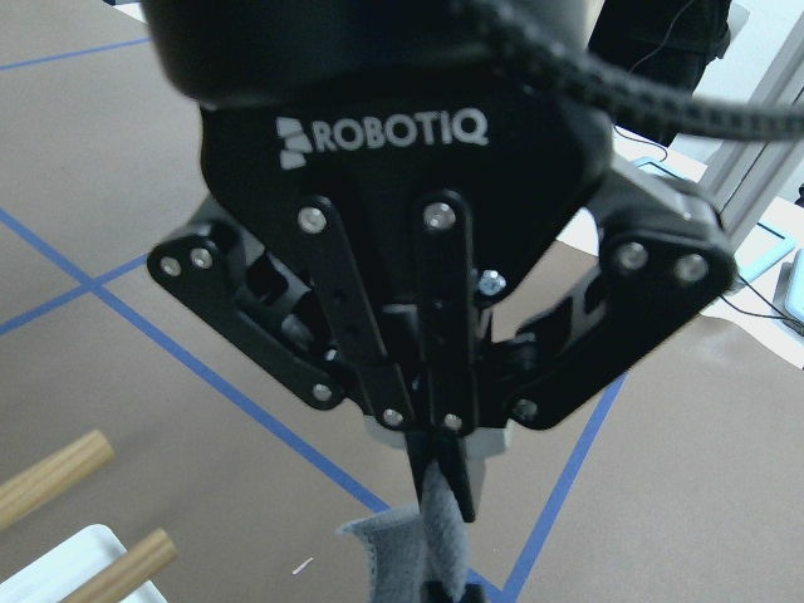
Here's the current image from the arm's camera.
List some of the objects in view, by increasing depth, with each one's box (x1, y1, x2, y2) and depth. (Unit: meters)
- wooden stick: [0, 431, 114, 531]; 0.227 m
- wooden stick: [63, 529, 177, 603]; 0.236 m
- white tray: [0, 525, 167, 603]; 0.323 m

